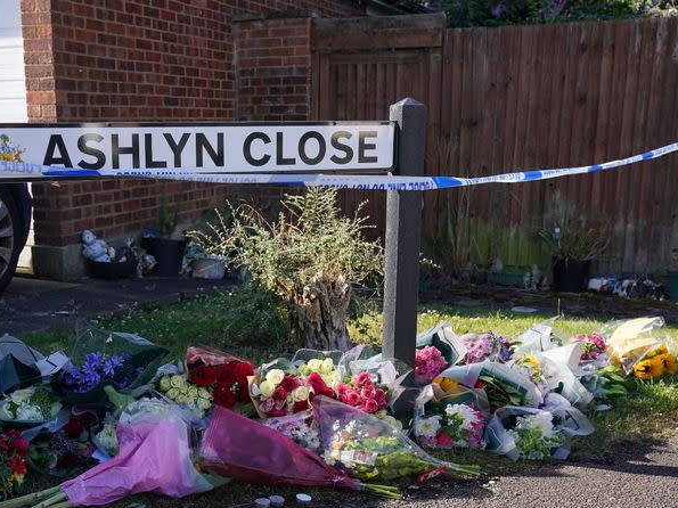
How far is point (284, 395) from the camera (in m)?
3.900
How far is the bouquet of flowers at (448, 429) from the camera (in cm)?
394.1
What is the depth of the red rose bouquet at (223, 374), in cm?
398.2
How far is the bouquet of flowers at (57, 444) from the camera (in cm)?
368.4
